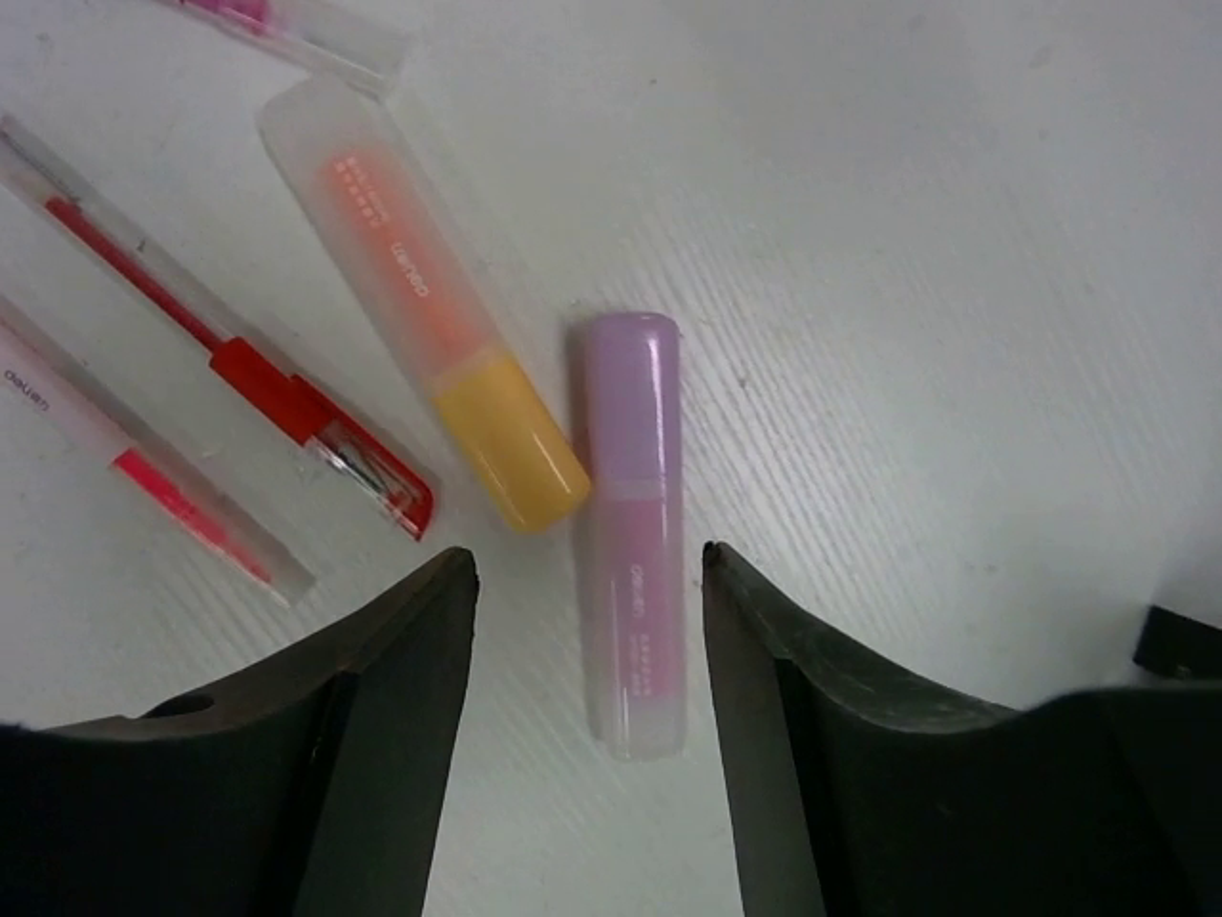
**From the camera's viewpoint, should the pale orange highlighter at (337, 151) be moved left or right to close the sideways gap to the purple highlighter at (631, 344)?**
right

**Where would the pale orange highlighter at (337, 151) land, bottom or top, once the image is given a quarter-turn counterclockwise?**
bottom

